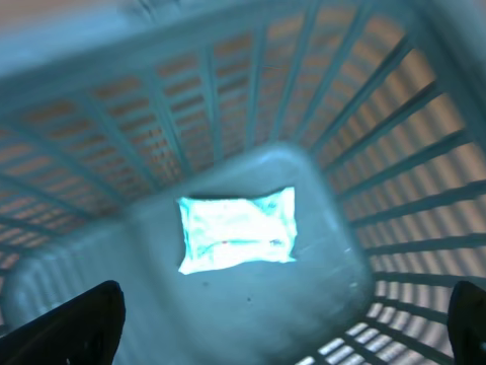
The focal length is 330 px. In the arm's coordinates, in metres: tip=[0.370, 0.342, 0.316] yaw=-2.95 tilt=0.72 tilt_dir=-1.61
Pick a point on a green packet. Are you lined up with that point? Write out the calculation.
Green packet: at (239, 229)
Going straight down, the gripper lands at: (228, 274)
Error right in the image ≈ 0.009 m
Error up in the image ≈ 0.047 m
Image right, in the arm's axes = (cos(yaw), sin(yaw)) = (cos(-2.95), sin(-2.95)) = (-0.982, -0.190)
Image up, in the arm's axes = (-sin(yaw), cos(yaw)) = (0.190, -0.982)
Move = error right · image right + error up · image up = 0.009 · (-0.982, -0.190) + 0.047 · (0.190, -0.982) = (0.000, -0.048) m
Target = tip + move = (0.370, 0.342) + (0.000, -0.048) = (0.370, 0.294) m
Length of the move = √(0.000² + (-0.048)²) = 0.048 m
Lined up (within 0.02 m)? 0.048 ≥ 0.02, so no
